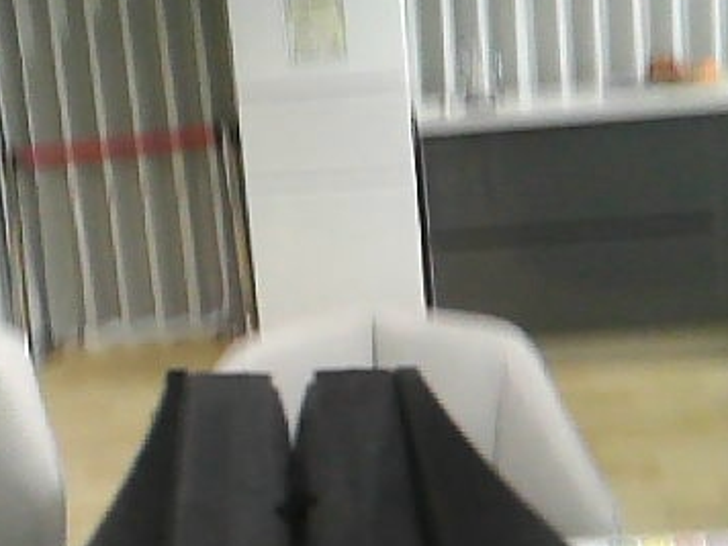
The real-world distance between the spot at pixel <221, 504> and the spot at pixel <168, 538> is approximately 0.6 cm.
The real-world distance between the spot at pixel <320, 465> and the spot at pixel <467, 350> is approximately 102.7 cm.
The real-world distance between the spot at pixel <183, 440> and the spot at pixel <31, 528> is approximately 114.5 cm.
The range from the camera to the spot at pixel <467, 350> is 111.6 cm.
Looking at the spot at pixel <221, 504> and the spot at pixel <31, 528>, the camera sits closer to the spot at pixel <221, 504>.
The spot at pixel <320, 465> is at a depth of 9.7 cm.
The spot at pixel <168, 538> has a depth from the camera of 8.5 cm.
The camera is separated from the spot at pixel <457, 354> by 111.9 cm.
